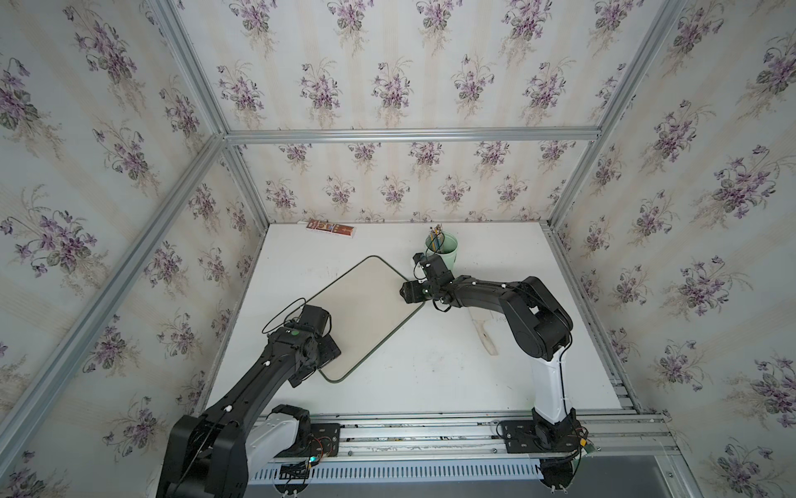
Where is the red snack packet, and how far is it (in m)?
(313, 225), 1.205 m
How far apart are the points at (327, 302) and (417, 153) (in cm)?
59.7
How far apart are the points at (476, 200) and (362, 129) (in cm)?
51.7
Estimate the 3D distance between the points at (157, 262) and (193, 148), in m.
0.338
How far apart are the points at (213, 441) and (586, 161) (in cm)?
122.6
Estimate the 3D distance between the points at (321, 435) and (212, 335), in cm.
46.4
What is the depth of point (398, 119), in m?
0.965
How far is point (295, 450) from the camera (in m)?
0.674
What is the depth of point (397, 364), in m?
0.870
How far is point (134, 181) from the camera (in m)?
0.663
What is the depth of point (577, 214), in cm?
114.6
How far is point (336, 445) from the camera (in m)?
0.731
